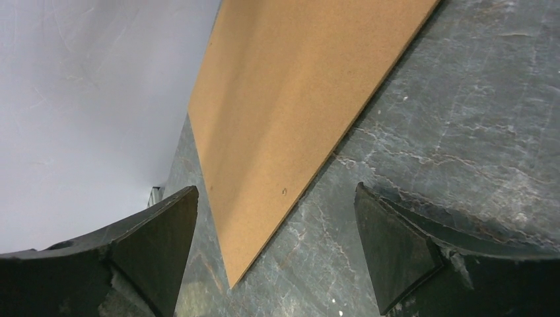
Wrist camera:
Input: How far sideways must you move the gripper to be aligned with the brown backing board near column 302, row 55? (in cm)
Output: 1.9 right
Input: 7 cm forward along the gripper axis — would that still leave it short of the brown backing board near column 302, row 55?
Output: yes
